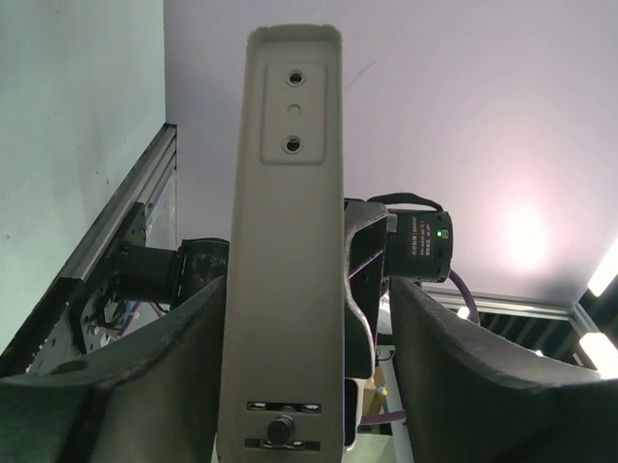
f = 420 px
Is point (366, 133) nearer than 1 meter to the camera or not?
A) No
B) Yes
-> B) Yes
Is it the case that point (118, 200) is closer to the camera than point (374, 264)?
A) Yes
B) No
-> B) No
What is the Euclidean distance between point (118, 200) and point (489, 199)?
A) 0.379 meters
B) 0.642 meters
-> B) 0.642 meters
Need depth of point (130, 308) from the camera.
A) 0.346 meters
B) 0.536 meters
-> B) 0.536 meters
